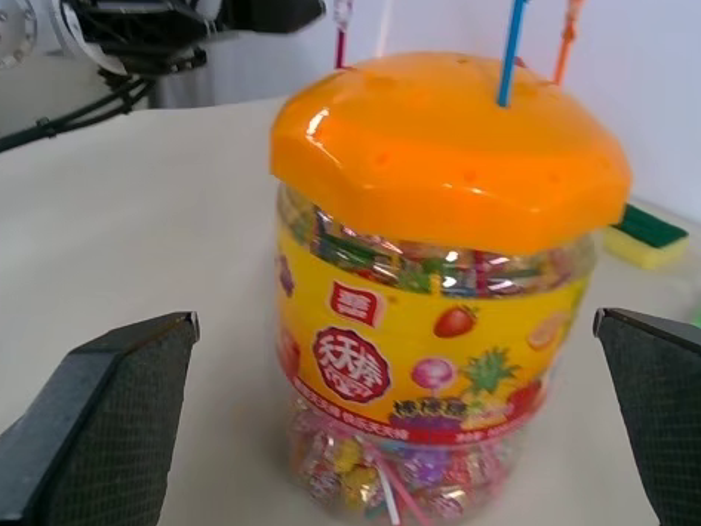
Point (562, 107) has a depth from the camera of 8.3in.
The distance between the lens and point (660, 403) is 3.1in.
Looking through the camera, point (512, 166) is about 7.4in away.
